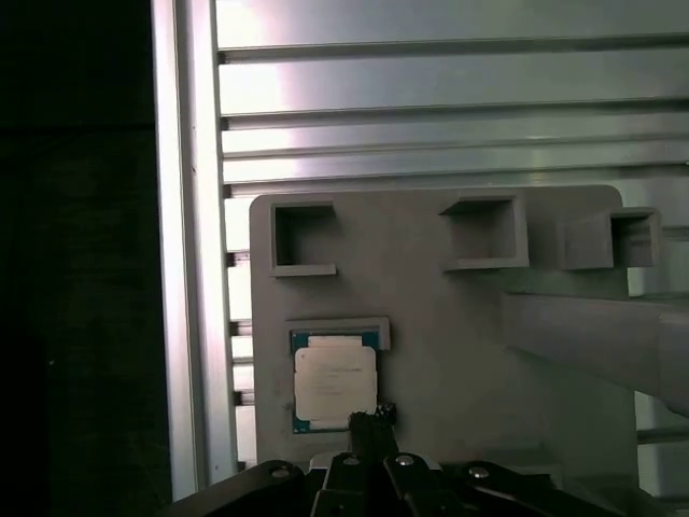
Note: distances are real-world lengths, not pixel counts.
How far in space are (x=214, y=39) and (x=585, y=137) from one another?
0.229 m

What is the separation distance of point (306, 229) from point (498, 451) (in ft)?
0.545

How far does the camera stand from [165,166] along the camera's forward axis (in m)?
0.247

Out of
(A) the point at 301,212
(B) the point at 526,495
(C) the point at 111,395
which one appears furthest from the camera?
(C) the point at 111,395

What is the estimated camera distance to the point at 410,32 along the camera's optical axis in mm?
254

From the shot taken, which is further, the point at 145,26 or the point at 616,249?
the point at 145,26

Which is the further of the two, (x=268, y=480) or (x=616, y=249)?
(x=616, y=249)

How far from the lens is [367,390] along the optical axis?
0.738 ft

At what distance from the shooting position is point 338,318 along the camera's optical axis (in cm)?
23.7

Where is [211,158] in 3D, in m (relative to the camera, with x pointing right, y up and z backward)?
(-0.077, 0.061, -0.248)

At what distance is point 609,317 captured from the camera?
0.476ft

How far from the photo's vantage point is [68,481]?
1.052 metres

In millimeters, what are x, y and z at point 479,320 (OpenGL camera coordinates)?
(78, -32, -243)

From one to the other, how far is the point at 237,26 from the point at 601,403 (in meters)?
0.308

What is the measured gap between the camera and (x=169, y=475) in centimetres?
102.7

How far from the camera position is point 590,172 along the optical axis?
0.839 feet

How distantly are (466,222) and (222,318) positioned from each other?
0.494 feet

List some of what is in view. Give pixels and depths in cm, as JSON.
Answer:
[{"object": "cpu", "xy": [335, 383], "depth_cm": 22.4}]
